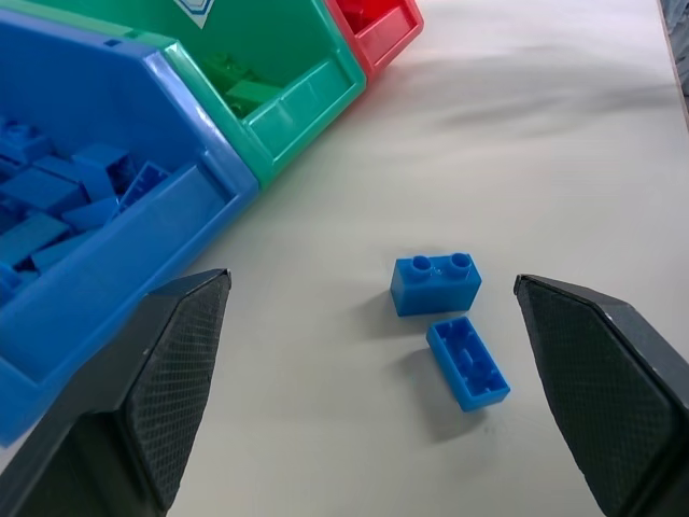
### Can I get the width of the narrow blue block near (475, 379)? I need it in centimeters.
1.9 centimetres

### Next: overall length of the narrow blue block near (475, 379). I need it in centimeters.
3.5 centimetres

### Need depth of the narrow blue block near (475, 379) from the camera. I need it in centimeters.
15.5 centimetres

